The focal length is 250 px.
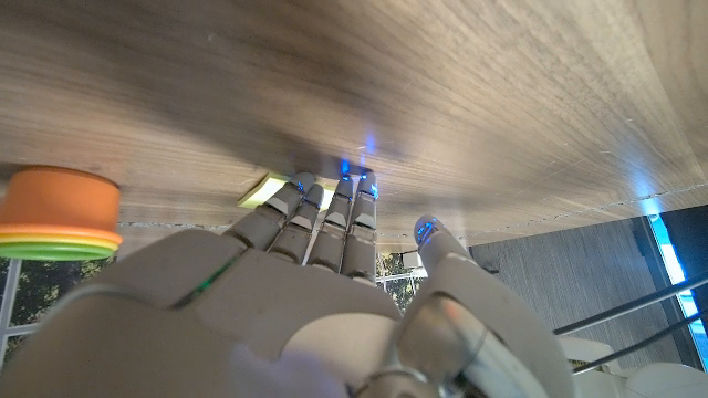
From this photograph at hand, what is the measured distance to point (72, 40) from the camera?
3.20 inches

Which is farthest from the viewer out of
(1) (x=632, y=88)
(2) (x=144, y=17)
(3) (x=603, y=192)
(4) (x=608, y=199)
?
(4) (x=608, y=199)

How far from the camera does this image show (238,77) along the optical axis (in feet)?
0.330

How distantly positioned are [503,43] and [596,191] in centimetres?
30.1

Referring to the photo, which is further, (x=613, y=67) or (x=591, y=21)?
(x=613, y=67)

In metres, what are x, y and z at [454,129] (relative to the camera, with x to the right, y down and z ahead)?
(0.057, -0.043, 0.148)

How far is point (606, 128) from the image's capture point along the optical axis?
6.44 inches

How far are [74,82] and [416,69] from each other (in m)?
0.135

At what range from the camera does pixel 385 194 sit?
0.770 ft

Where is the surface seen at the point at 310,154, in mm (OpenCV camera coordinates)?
(-31, -32, 158)

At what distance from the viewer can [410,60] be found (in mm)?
100

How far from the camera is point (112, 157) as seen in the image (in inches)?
5.61

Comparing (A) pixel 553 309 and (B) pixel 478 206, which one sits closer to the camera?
(B) pixel 478 206

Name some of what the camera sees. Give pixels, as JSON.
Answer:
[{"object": "cup", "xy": [61, 210]}]

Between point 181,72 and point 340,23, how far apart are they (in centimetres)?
6.4

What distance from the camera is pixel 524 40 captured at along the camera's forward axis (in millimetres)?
97

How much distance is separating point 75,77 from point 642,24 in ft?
0.711

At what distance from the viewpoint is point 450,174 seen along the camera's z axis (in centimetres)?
20.8
